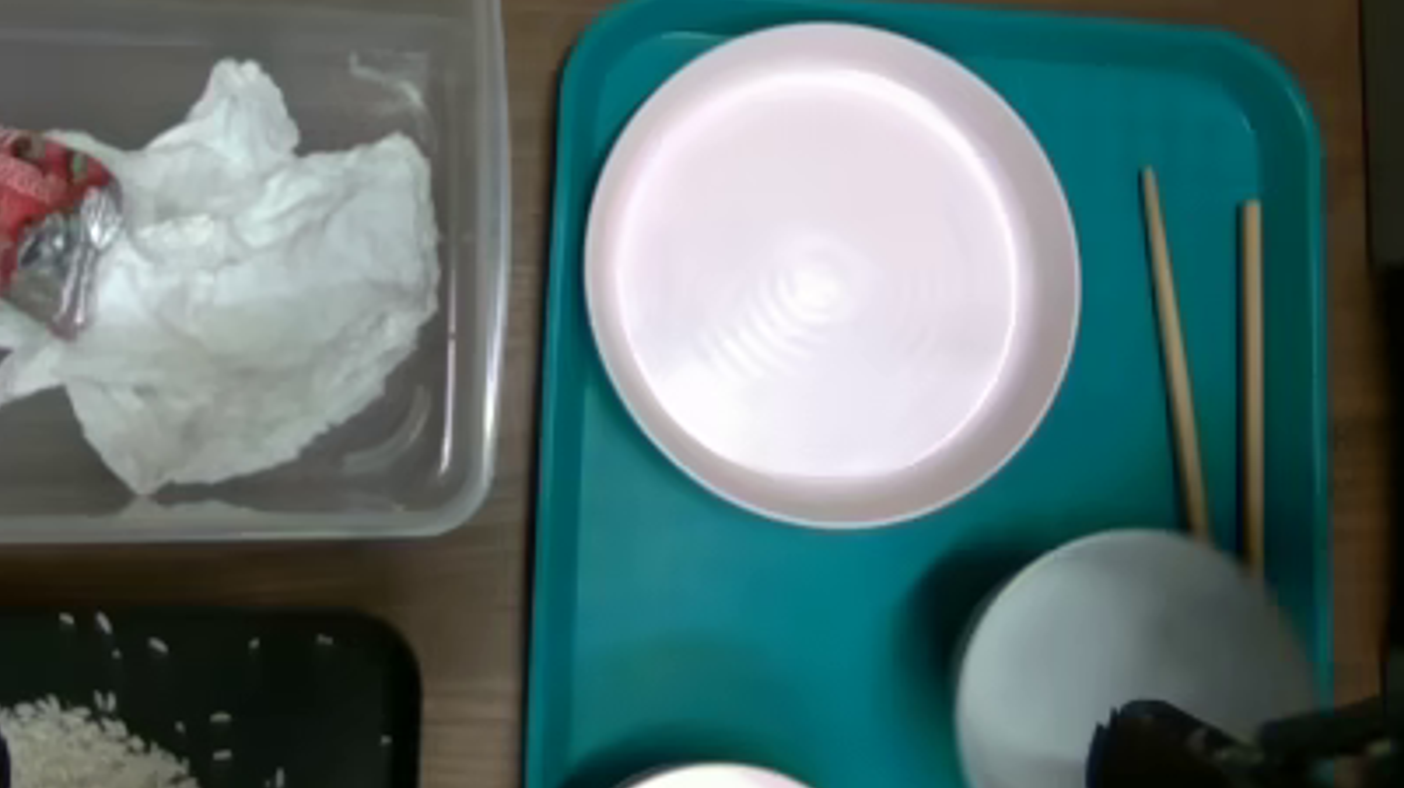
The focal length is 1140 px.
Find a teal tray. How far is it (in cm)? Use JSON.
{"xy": [740, 635], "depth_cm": 42.0}
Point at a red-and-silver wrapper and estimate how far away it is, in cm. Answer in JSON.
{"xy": [1, 201], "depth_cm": 35.5}
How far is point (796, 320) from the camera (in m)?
0.431
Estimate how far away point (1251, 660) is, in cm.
40.4
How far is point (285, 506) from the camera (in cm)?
39.7
